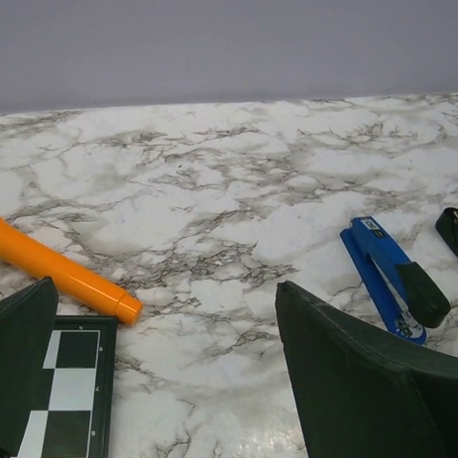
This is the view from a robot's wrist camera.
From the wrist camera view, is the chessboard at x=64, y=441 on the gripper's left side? Yes.
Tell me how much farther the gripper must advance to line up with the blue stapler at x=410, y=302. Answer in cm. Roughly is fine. 11
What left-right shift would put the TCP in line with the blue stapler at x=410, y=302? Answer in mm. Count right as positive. 229
